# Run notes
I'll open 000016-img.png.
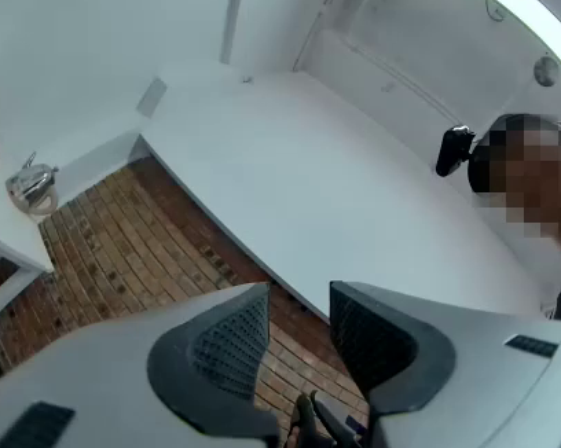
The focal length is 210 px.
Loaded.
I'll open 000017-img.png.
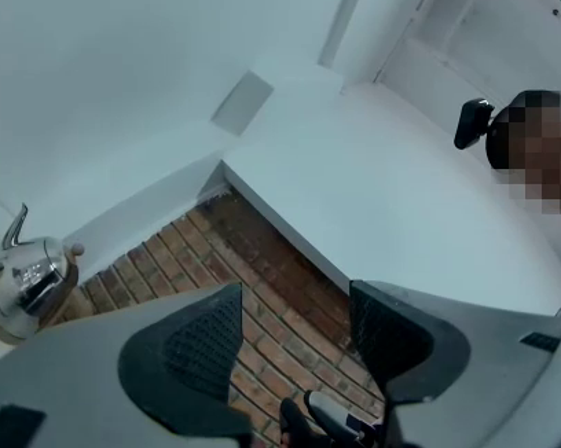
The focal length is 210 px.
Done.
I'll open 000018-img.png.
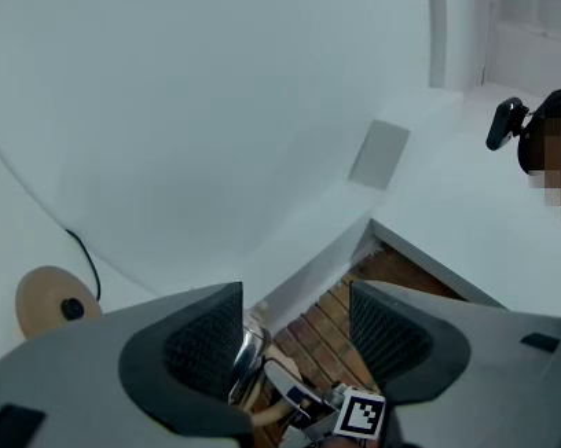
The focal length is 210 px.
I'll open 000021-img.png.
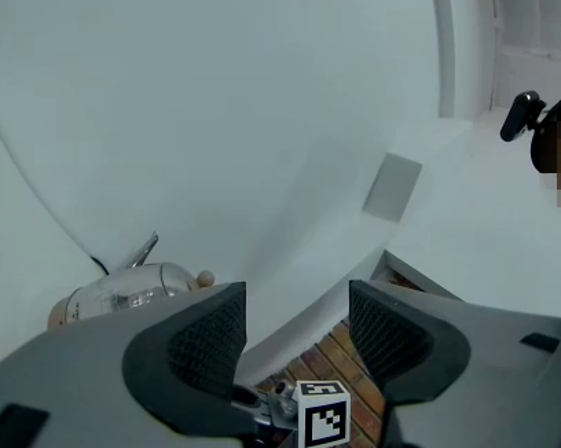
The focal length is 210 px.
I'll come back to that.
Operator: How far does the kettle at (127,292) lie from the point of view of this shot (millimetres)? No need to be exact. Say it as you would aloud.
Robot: two hundred thirty-five millimetres
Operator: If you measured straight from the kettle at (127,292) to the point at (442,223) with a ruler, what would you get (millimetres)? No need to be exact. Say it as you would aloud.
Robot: eight hundred fifty-five millimetres
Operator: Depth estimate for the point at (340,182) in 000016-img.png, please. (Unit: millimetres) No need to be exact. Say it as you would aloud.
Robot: one thousand two hundred seventeen millimetres
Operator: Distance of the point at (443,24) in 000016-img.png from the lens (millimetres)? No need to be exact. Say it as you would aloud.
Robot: eight hundred sixty-one millimetres
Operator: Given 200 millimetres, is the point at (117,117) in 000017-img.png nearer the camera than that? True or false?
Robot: false
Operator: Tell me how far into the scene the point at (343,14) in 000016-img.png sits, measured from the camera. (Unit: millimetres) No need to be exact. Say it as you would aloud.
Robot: one thousand two hundred seventy-two millimetres
